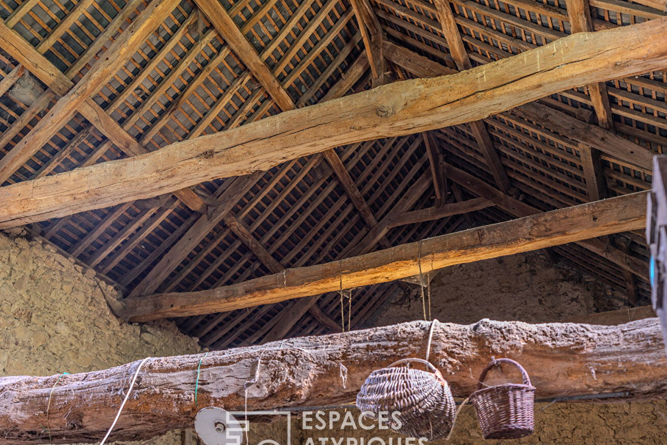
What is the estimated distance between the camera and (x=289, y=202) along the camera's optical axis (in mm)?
6493

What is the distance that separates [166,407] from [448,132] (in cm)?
467

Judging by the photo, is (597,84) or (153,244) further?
(153,244)

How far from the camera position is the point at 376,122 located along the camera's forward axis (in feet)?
10.4

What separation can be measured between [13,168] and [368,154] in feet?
11.2

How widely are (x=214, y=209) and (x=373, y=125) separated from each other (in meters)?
2.92

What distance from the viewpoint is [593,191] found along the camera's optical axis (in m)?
5.24

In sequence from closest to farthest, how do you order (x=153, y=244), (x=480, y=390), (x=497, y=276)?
(x=480, y=390) → (x=153, y=244) → (x=497, y=276)

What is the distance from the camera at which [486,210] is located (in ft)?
26.6

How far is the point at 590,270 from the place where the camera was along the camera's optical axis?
25.4 ft

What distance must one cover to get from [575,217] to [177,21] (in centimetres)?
329

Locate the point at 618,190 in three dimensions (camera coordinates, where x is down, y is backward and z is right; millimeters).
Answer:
(-271, -5271, 2379)

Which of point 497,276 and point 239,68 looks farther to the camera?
point 497,276

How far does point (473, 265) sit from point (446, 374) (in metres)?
6.30

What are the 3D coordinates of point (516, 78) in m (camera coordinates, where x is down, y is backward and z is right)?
(-0.69, -2.99, 0.87)

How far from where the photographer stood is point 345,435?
806 centimetres

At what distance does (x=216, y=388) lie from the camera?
270cm

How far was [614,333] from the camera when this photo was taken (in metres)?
2.25

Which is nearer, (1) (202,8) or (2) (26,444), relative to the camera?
(2) (26,444)

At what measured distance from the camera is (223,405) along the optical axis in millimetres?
2663

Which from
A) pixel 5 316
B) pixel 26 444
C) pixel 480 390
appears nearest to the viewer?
pixel 480 390

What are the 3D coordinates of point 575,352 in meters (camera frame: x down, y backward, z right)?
(0.46, -2.26, 0.86)

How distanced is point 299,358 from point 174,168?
4.93ft
